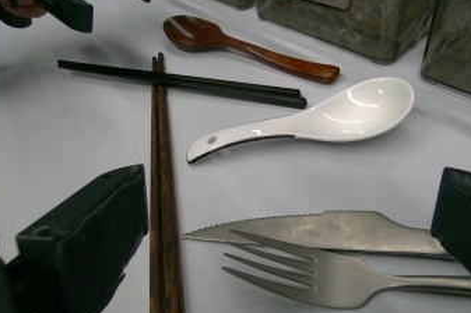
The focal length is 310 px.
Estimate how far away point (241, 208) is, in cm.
16.0
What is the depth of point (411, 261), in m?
0.126
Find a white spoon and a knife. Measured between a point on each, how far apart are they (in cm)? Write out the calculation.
White spoon: pixel (364, 111), depth ≈ 17.4 cm
Knife: pixel (364, 232), depth ≈ 13.8 cm
Difference in the image plane ≈ 6.1 cm
Depth difference = 17.4 − 13.8 = 3.6 cm
Total distance = √(difference in the image plane² + depth difference²) = √(6.1² + 3.6²) = 7.1 cm
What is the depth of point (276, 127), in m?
0.176
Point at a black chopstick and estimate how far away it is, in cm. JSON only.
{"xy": [284, 97], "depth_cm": 20.6}
